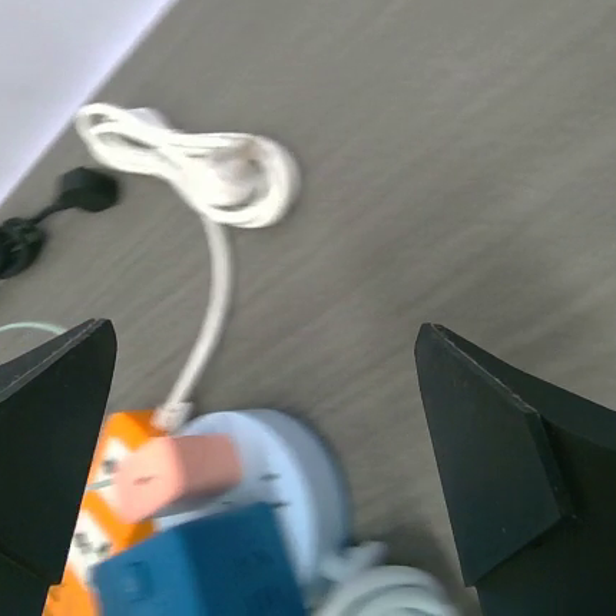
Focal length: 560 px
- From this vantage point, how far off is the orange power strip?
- about 12.4 in
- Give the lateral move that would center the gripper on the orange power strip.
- left by 3.7 in
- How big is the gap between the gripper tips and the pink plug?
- about 4.5 in
